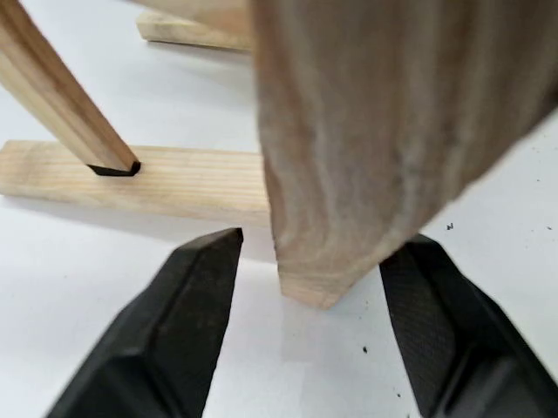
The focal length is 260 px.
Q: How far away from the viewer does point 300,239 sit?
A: About 72 millimeters
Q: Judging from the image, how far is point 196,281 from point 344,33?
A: About 57 millimeters
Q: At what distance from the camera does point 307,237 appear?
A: About 71 millimeters
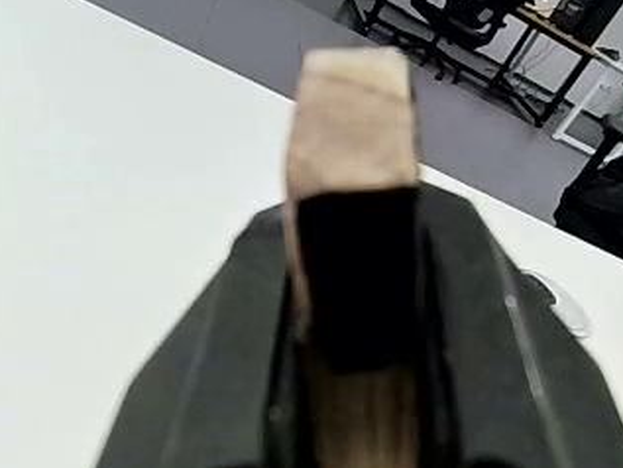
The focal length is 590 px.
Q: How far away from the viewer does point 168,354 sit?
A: About 69 millimeters
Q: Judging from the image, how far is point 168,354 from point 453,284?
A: About 33 millimeters
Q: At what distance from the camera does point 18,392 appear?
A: About 215 millimeters
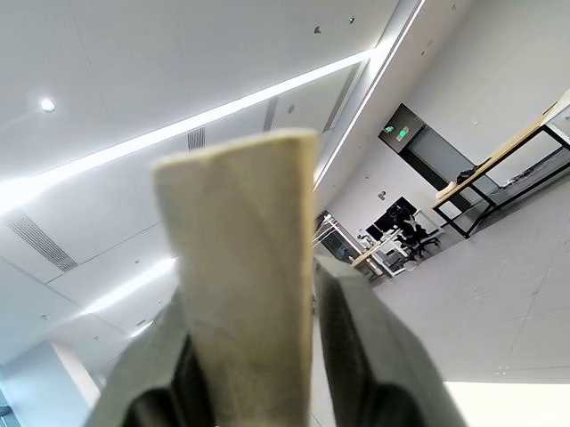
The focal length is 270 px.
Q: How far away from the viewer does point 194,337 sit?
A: About 62 millimeters
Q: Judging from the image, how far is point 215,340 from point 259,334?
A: About 10 millimeters
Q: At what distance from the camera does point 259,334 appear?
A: About 63 millimeters
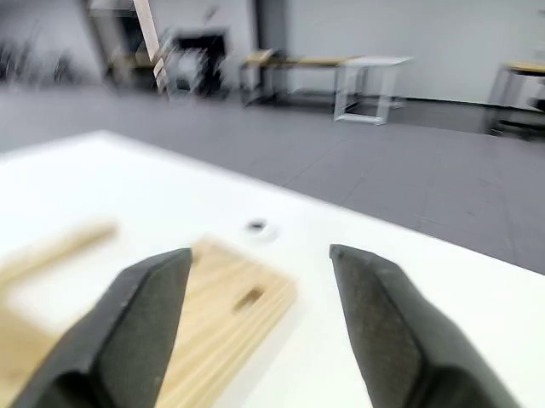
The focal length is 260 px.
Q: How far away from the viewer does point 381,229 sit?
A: About 380 millimeters
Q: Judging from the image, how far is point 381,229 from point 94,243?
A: About 404 millimeters
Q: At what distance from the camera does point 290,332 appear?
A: About 242 millimeters
